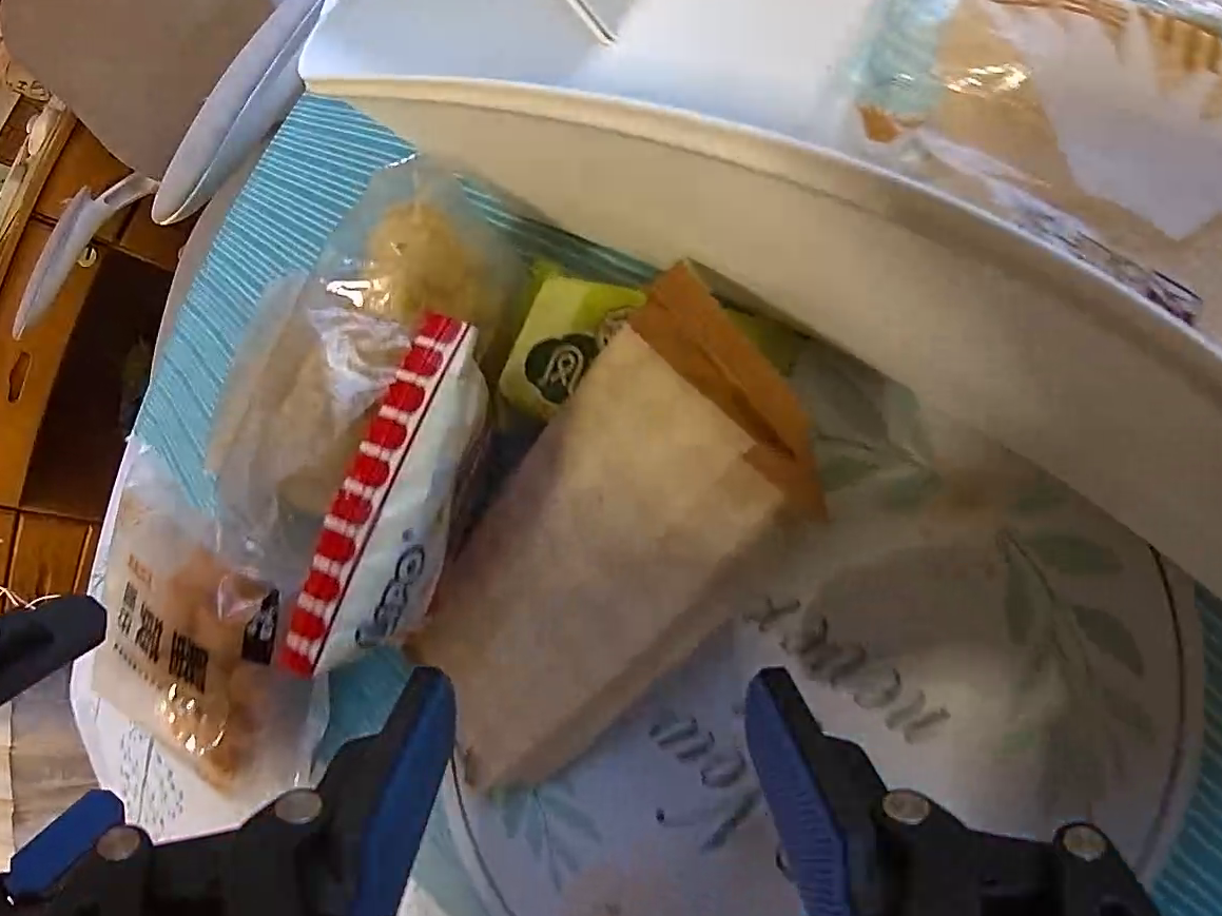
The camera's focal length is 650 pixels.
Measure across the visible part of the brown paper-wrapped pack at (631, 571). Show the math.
Physical size ~ 5.5 cm
Opposite edges: (519, 469), (703, 637)
Apparent size = sqrt((703 - 519)**2 + (637 - 469)**2) = 249 px
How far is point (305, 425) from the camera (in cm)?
14.2
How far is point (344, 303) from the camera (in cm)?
14.5
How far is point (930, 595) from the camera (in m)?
0.128
